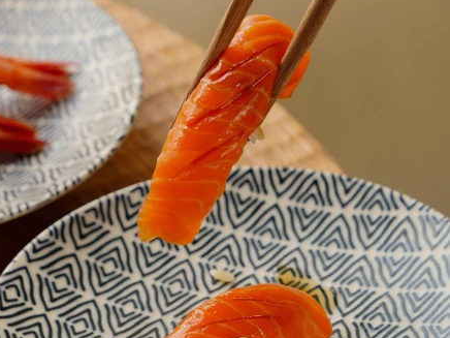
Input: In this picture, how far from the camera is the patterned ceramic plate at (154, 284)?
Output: 53 cm
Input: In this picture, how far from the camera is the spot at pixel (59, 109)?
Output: 63 cm
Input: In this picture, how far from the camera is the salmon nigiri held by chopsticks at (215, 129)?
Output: 46 cm
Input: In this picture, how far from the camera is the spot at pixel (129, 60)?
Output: 62 cm
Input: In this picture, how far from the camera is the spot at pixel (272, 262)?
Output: 53 cm
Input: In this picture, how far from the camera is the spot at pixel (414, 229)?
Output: 52 cm
